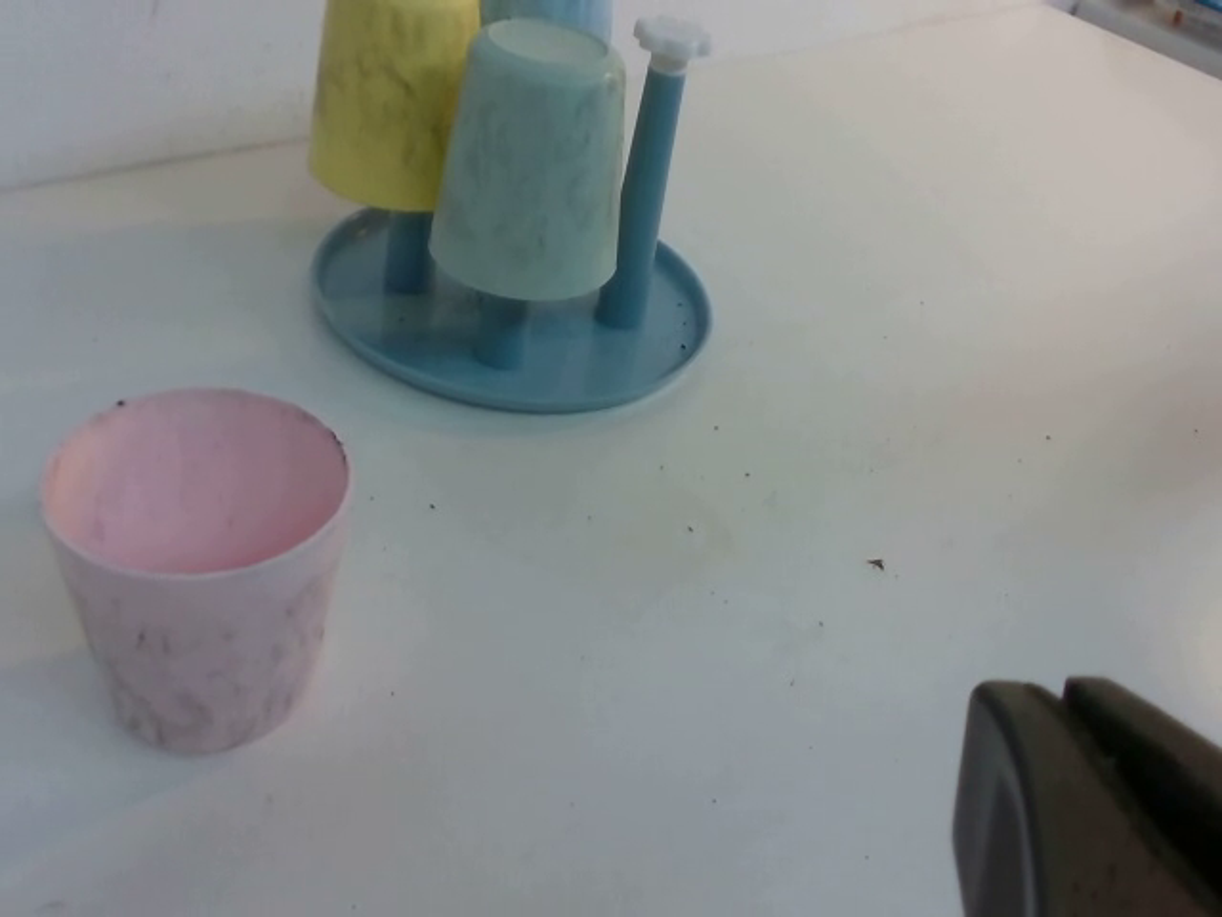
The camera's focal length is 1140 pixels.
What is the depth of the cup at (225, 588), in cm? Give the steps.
Actual size ≈ 10.0 cm
Edge pixels: (166, 391), (268, 729)
Size in pixels = √((268 − 166)² + (729 − 391)²) = 353 px
Depth = focal length × actual size / size in pixels = 1140 × 10.0 / 353 = 32.3 cm
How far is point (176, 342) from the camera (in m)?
0.462
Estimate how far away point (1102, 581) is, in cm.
44.3
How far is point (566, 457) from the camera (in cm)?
44.9
